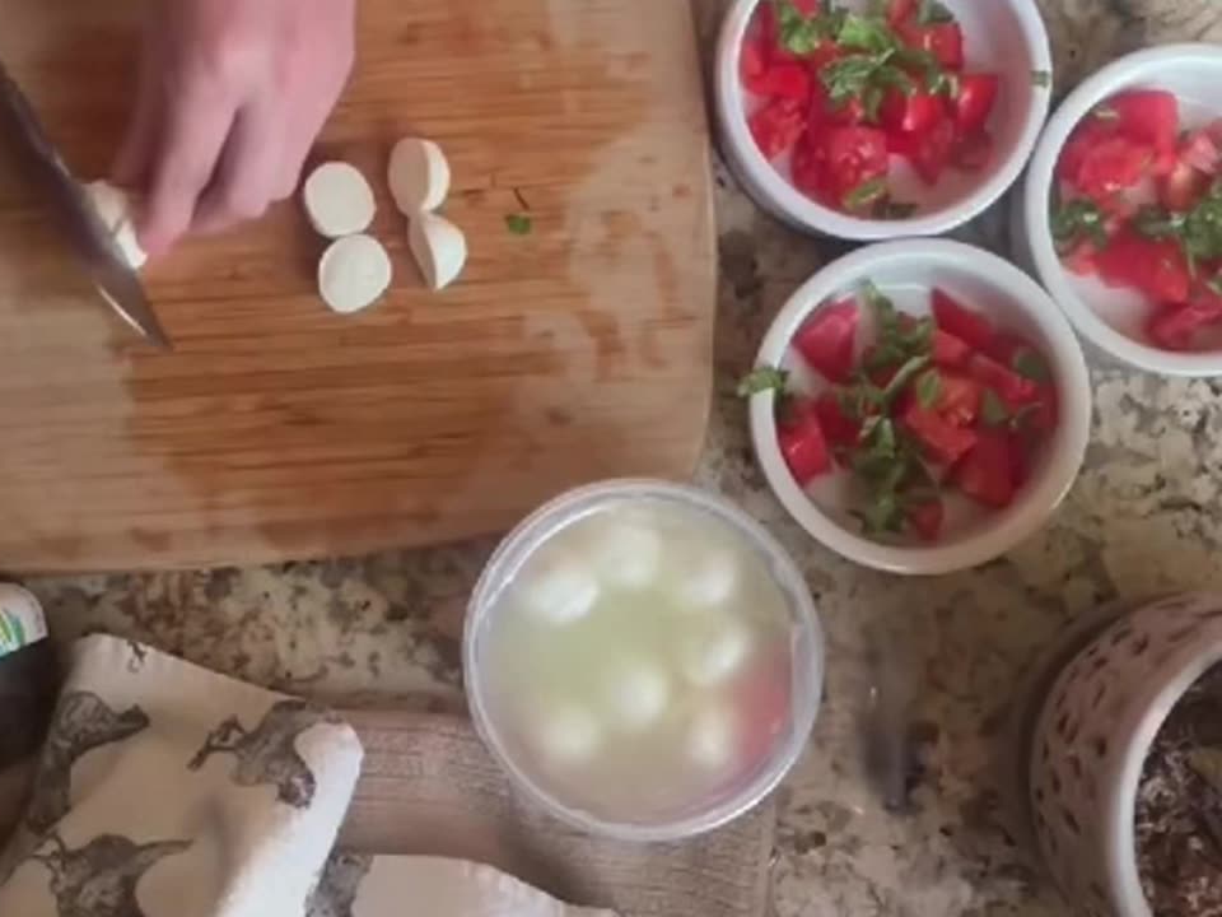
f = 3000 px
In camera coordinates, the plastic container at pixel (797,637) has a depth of 885 millimetres.
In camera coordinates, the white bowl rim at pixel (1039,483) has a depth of 906 millimetres.
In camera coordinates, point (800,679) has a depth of 884 millimetres.
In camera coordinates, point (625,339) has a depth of 907 millimetres.
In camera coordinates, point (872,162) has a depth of 925 millimetres.
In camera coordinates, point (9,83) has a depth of 877 millimetres.
